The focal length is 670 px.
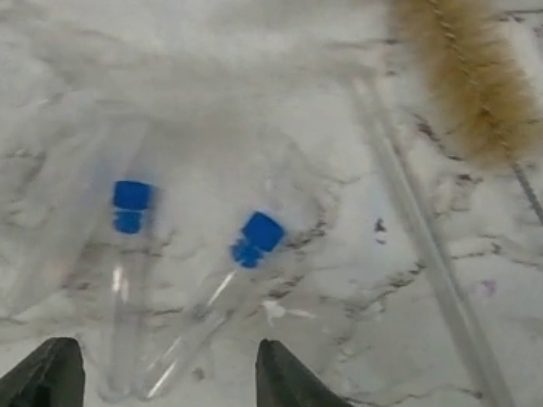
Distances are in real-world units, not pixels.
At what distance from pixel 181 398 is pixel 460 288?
0.107 m

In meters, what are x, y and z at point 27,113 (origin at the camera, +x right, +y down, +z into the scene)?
(-0.089, -0.033, 0.239)

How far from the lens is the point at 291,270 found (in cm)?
23.3

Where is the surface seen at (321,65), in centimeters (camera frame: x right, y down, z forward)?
(1.5, -4.3, 22.2)

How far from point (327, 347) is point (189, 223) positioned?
65 mm

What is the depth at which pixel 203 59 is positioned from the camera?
0.746ft

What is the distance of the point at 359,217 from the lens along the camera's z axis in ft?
0.744

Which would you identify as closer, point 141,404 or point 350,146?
point 350,146

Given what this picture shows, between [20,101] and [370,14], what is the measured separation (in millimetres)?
124

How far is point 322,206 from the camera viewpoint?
228mm

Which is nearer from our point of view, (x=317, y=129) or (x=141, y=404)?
(x=317, y=129)

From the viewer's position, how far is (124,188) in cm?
22.9

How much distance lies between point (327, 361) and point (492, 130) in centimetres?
9.3

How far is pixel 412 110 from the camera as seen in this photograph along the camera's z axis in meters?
0.220

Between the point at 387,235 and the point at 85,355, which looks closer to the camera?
the point at 387,235

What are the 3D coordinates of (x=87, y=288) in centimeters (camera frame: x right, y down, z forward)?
(-6.9, 3.2, 24.5)

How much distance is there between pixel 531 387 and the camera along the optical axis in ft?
0.740

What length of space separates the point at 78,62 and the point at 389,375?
0.153 meters

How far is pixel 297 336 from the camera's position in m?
0.236

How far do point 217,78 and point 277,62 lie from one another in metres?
0.020

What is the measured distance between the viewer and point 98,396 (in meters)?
0.251
